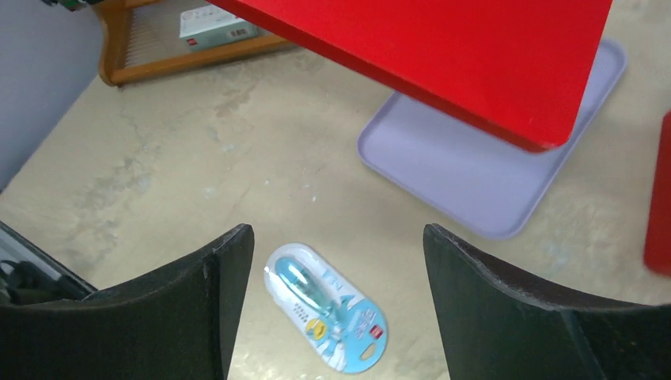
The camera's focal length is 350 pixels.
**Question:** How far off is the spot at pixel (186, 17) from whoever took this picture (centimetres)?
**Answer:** That's 52.9 cm.

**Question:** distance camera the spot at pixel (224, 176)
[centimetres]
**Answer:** The spot at pixel (224, 176) sits about 47.6 cm away.

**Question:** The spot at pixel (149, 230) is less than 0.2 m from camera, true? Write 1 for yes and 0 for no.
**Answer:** 0

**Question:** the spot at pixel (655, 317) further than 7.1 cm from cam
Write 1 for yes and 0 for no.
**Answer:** 0

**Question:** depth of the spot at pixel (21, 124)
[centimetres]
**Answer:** It's about 57.0 cm away.

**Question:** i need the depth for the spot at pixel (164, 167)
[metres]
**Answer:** 0.501 m or so.

